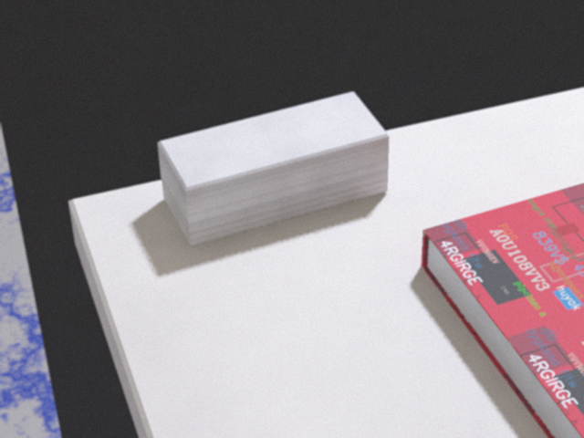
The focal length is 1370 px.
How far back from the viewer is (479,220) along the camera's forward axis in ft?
1.90

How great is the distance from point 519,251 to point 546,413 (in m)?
0.08

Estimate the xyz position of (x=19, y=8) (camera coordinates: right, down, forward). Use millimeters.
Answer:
(-166, -128, 834)

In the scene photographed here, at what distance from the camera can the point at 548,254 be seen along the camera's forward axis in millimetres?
562

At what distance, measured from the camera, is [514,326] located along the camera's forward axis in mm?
530

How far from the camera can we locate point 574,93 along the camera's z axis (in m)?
0.69

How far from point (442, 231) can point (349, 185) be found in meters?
0.06

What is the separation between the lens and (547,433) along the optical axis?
0.51 meters

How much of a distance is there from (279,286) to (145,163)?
1.225 feet

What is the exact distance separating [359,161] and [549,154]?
10.1cm

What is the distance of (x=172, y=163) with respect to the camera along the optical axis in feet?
1.95

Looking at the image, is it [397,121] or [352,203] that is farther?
[397,121]

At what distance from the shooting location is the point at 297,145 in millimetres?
603

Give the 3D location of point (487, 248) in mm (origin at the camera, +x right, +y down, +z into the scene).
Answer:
(81, 12, 566)

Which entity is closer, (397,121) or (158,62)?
(158,62)

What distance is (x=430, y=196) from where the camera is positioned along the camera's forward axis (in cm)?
62.7

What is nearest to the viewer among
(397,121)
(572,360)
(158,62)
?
(572,360)

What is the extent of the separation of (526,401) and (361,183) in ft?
0.46

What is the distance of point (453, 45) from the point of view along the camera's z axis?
960 mm

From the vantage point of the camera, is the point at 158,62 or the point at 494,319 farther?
the point at 158,62

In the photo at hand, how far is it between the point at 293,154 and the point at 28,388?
0.93 meters

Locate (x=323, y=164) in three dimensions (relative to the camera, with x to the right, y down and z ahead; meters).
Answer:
(0.014, -0.024, 0.604)

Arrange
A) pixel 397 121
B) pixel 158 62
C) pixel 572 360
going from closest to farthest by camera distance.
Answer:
pixel 572 360 < pixel 158 62 < pixel 397 121
